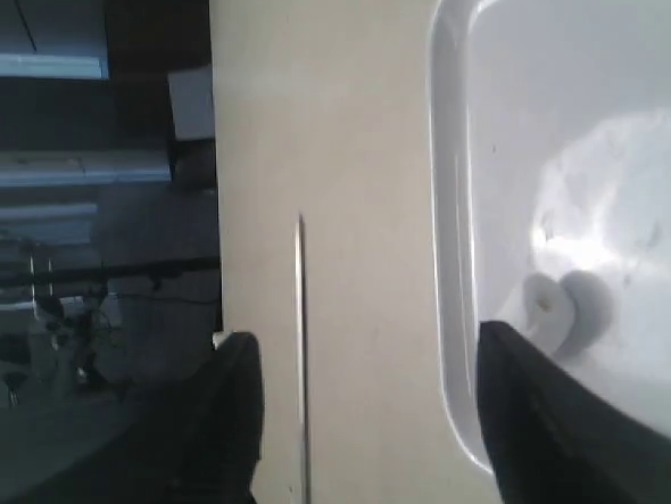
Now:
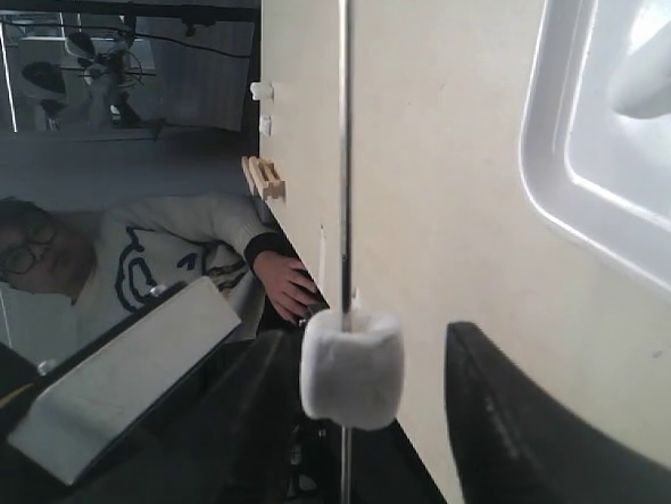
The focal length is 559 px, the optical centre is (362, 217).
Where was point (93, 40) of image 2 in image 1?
[63, 301]
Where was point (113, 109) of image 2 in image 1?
[80, 372]
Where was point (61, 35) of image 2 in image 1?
[32, 300]
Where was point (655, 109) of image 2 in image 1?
hidden
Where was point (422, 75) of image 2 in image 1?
[357, 321]
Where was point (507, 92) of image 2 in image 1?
[425, 336]
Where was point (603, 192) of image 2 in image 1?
hidden
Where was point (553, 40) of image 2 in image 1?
[446, 293]
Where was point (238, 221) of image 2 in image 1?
hidden
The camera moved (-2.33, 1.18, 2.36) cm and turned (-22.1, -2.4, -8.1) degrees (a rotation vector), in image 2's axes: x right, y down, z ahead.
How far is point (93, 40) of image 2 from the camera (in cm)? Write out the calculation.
Same point in image 1: (63, 301)
Lens distortion: small
Corrected for the turn = (63, 301) rotated by (22.1, 2.4, 8.1) degrees = (90, 41)
Disparity in x = 90 - 93 = -3 px, too small to triangulate
Depth by eye ≈ 297.0 cm
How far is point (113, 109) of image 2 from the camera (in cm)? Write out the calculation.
Same point in image 1: (80, 372)
Lens distortion: small
Corrected for the turn = (80, 372) rotated by (22.1, 2.4, 8.1) degrees = (110, 114)
Disparity in y = 114 - 109 = 5 px, too small to triangulate
Depth by eye ≈ 261.7 cm
